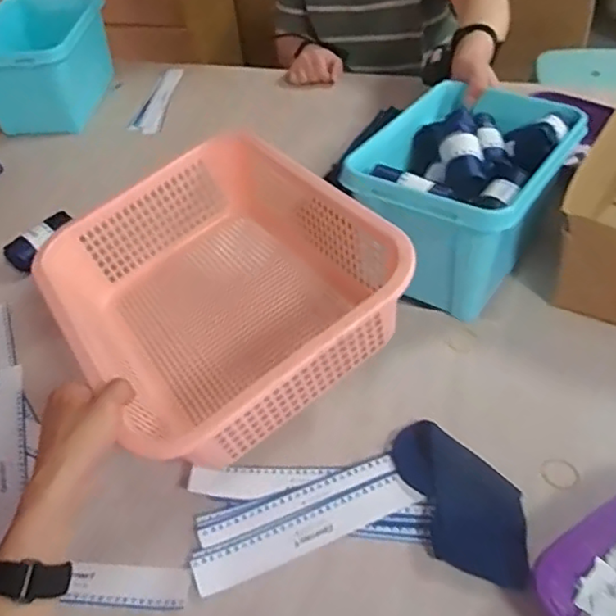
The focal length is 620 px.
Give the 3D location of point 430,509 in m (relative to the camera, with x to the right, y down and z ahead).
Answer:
(0.112, 0.183, 0.567)

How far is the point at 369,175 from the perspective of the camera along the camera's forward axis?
659 mm

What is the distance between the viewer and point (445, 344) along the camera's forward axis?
0.698 metres

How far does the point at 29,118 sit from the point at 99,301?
0.599 metres

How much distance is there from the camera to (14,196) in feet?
3.330

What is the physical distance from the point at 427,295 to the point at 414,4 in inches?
31.37

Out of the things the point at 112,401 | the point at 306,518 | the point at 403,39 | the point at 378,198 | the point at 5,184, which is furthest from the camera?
the point at 403,39

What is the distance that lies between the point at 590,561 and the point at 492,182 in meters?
0.396

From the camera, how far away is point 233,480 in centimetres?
60.0

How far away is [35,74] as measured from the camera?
107.7 cm

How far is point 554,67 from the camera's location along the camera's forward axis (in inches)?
68.90

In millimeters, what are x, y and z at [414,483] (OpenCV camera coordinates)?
(100, 166, 587)

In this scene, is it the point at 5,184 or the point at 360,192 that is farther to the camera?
the point at 5,184

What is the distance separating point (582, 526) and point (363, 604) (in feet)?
0.636

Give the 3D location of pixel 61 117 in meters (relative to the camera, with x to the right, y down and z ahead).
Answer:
(-0.455, -0.351, 1.146)

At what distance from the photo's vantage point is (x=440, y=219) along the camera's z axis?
63.2 centimetres

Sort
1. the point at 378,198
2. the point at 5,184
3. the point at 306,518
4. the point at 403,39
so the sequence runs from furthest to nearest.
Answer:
the point at 403,39 → the point at 5,184 → the point at 378,198 → the point at 306,518

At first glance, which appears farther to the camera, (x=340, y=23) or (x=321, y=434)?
(x=340, y=23)

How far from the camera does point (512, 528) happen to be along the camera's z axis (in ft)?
1.786

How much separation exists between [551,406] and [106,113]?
972 millimetres

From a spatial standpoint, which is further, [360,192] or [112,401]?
[360,192]

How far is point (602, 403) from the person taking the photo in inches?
25.19

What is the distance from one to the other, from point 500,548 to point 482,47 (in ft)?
2.165
